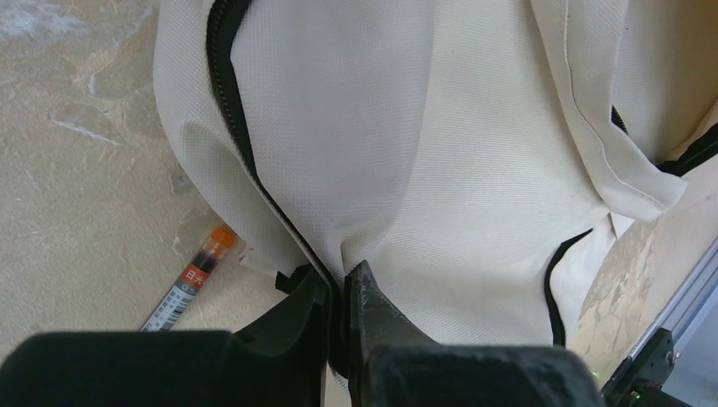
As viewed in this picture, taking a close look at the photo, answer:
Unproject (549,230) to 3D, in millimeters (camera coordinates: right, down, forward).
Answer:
(127, 16, 248)

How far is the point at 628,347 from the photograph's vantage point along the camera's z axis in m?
0.405

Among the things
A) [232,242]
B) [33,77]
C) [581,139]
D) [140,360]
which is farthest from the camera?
[581,139]

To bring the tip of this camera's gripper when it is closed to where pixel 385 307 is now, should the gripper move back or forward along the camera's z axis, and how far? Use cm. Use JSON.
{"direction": "back", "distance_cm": 5.4}

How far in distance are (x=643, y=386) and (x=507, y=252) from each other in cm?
32.0

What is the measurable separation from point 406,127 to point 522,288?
0.519ft

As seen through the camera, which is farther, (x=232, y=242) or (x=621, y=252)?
(x=621, y=252)

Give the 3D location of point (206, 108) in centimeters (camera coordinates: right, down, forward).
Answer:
(-5.3, -3.3, 12.2)

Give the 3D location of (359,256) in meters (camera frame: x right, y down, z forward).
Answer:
(-0.002, 0.021, 0.158)

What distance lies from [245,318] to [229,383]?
147mm

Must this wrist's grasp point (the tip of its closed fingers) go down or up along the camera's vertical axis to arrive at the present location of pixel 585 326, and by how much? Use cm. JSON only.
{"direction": "down", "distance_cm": 8.9}

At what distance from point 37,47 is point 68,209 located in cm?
5.4

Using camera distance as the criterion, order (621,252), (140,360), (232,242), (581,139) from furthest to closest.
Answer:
(621,252)
(581,139)
(232,242)
(140,360)

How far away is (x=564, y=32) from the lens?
0.196 meters

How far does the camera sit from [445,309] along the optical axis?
8.63 inches

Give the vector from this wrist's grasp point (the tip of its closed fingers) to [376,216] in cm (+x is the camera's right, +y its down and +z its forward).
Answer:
(1.3, -2.1, 1.8)

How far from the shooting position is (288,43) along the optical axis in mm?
134

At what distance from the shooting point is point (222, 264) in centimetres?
16.2

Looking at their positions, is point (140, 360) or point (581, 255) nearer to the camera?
point (140, 360)

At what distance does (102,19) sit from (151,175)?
56 millimetres

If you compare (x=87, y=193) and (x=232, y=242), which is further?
(x=232, y=242)

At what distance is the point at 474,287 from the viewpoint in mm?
231

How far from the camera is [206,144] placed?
12.6 centimetres

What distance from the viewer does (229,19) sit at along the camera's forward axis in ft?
0.396

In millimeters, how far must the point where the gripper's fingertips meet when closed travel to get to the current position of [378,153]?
53

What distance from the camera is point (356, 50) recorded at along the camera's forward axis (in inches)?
5.94

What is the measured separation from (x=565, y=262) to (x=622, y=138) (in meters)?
0.097
